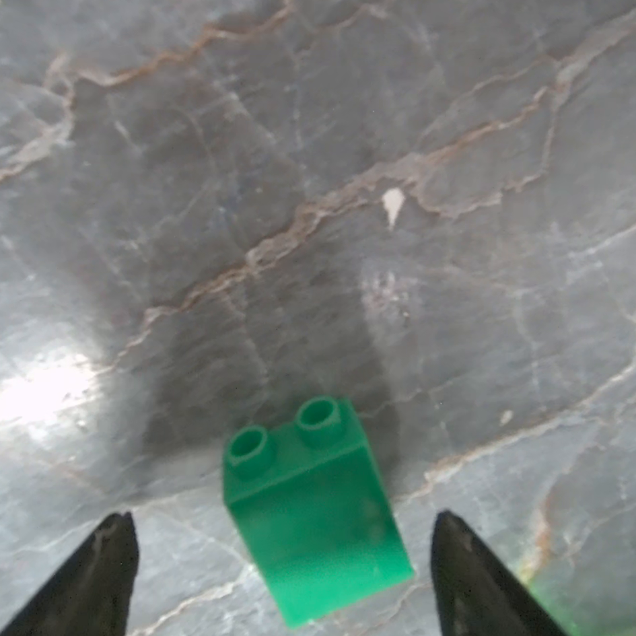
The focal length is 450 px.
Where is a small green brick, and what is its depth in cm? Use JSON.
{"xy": [315, 509], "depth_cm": 9.4}
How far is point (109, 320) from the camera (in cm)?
9.2
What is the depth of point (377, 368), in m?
0.10
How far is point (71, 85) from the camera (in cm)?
7.8
